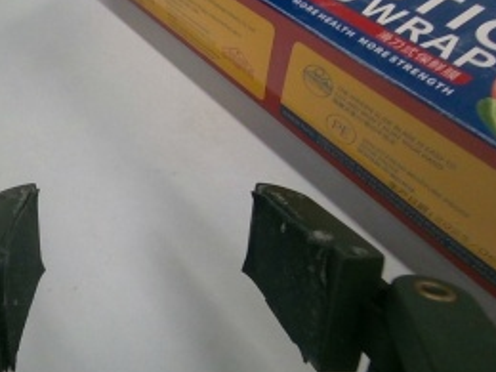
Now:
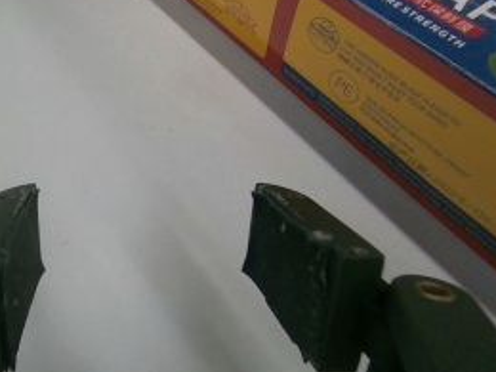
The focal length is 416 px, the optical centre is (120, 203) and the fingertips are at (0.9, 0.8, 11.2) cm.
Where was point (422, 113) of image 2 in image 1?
[418, 155]
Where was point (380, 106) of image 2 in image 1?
[376, 148]
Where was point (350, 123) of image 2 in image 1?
[349, 162]
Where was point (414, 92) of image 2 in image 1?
[408, 136]
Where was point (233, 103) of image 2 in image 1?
[235, 145]
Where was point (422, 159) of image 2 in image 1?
[422, 198]
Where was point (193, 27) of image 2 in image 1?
[193, 71]
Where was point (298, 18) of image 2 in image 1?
[292, 65]
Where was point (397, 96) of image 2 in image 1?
[392, 139]
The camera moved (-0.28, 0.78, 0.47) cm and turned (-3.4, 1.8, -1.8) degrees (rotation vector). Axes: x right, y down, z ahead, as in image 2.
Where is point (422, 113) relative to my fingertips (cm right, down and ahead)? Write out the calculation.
In image 1: (418, 155)
Lens distortion: small
Corrected for the turn = (418, 155) rotated by (3.4, -1.8, 1.8) degrees = (403, 140)
Parallax in y = 140 - 113 = 27 px
Pixels from centre = 140 - 203 = -63 px
Depth = (focal length * move down - pixels from centre * move ahead) / parallax = (416 * 0.78 - (-63) * 0.47) / 27 = (324.48 - (-29.61)) / 27 = 354.09 / 27 = 13.1 cm
Right of the camera = (x - centre x) * depth / focal length = (422 - 120) * 13.1 / 416 = 9.5 cm
Down from the camera = (y - centre y) * depth / focal length = (113 - 203) * 13.1 / 416 = -2.8 cm
Offset = (right, down, depth) - fingertips = (9.5, -2.8, 13.1) - (0.9, 0.8, 11.2) = (8.6, -3.6, 1.9) cm
Between the fingers? no
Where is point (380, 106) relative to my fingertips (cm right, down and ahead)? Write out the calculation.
In image 1: (376, 148)
Lens distortion: small
Corrected for the turn = (376, 148) rotated by (3.4, -1.8, 1.8) degrees = (362, 132)
Parallax in y = 132 - 106 = 26 px
Pixels from centre = 132 - 203 = -71 px
Depth = (focal length * move down - pixels from centre * move ahead) / parallax = (416 * 0.78 - (-71) * 0.47) / 26 = (324.48 - (-33.37)) / 26 = 357.85 / 26 = 13.8 cm
Right of the camera = (x - centre x) * depth / focal length = (380 - 120) * 13.8 / 416 = 8.6 cm
Down from the camera = (y - centre y) * depth / focal length = (106 - 203) * 13.8 / 416 = -3.2 cm
Offset = (right, down, depth) - fingertips = (8.6, -3.2, 13.8) - (0.9, 0.8, 11.2) = (7.7, -4.0, 2.6) cm
Between the fingers? no
